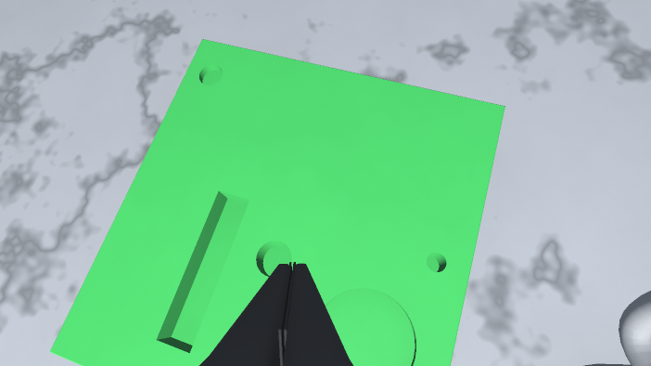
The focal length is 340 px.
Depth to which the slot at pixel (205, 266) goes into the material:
14 millimeters
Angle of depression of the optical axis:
70°
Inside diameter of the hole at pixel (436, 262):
9 millimeters
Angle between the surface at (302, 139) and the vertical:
90°
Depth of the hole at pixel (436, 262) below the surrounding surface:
14 millimeters
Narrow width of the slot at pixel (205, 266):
18 millimeters
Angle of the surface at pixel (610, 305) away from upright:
90°
